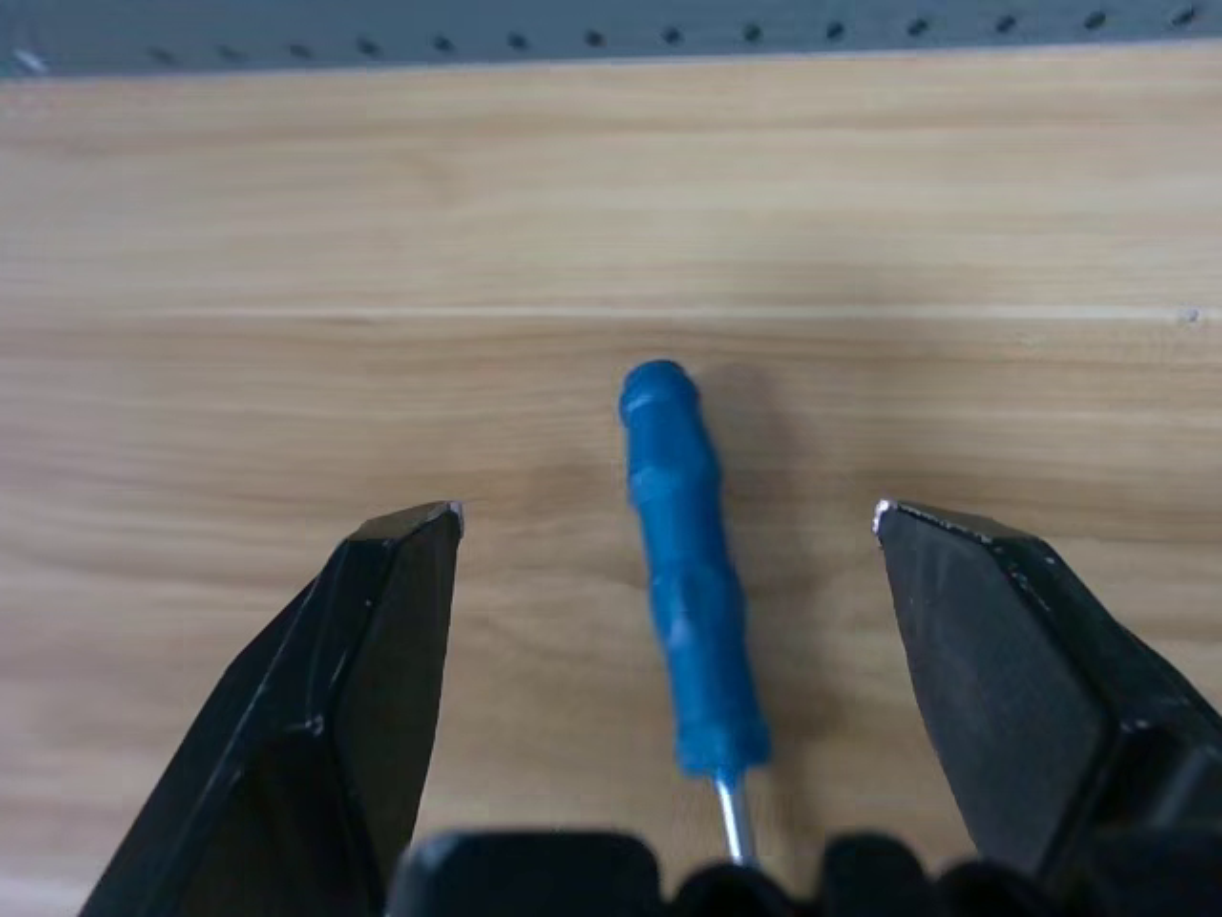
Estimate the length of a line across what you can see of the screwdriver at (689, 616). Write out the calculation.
Physical size ≈ 1.7 cm
Opposite edges: (654, 623), (746, 606)
Apparent size = √((746 − 654)² + (623 − 606)²) = 94 px
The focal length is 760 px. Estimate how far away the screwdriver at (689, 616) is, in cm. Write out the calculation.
Distance = focal length × physical size ÷ apparent size = 760 × 1.7 ÷ 94 = 13.7 cm
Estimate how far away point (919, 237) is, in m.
0.175
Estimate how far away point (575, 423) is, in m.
0.163
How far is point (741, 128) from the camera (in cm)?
19.6
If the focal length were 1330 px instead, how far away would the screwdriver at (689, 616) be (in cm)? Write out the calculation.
Distance = focal length × physical size ÷ apparent size = 1330 × 1.7 ÷ 94 = 24.1 cm
